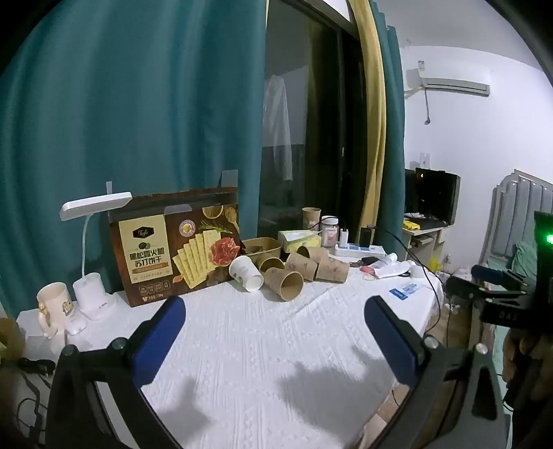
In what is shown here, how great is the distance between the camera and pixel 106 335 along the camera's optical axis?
310 millimetres

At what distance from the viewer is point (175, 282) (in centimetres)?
48.7

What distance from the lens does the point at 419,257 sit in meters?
1.398

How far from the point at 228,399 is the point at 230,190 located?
46.5cm

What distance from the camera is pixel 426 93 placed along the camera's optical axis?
1.436 metres

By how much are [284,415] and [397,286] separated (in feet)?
1.599

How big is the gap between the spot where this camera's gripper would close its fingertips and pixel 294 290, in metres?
0.410

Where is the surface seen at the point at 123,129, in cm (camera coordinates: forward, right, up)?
(38.7, -38.2, 27.0)

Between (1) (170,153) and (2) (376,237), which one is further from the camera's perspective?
(2) (376,237)

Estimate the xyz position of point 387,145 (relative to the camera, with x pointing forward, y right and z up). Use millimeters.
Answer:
(1038, 663, 523)

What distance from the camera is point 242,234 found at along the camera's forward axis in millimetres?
712

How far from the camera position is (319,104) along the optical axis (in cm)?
123.3

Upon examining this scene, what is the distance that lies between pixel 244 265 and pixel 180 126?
43.8 cm

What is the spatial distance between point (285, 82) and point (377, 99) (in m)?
0.772

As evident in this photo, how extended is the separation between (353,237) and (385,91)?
3.112 ft

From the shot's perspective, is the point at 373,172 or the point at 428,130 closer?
the point at 373,172

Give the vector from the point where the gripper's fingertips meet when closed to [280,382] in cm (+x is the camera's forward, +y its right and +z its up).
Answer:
(15.2, 1.1, -20.2)

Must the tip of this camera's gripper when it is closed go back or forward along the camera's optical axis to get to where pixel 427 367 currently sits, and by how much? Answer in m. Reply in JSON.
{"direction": "back", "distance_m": 0.081}

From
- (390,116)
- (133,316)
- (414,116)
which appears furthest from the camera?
(414,116)

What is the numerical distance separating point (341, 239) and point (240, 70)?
0.666 metres

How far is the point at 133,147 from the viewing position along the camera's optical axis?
42.7cm

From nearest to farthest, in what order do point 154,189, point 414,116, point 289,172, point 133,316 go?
point 133,316, point 154,189, point 289,172, point 414,116

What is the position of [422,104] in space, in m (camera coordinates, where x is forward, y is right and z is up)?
(1.524, 1.588, 1.404)

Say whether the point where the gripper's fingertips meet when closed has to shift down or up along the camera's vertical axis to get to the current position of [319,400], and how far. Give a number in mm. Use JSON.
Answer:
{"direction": "down", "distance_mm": 216}

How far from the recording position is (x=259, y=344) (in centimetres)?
36.6

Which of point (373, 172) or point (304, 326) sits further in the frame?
point (373, 172)

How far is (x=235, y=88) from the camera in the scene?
0.502m
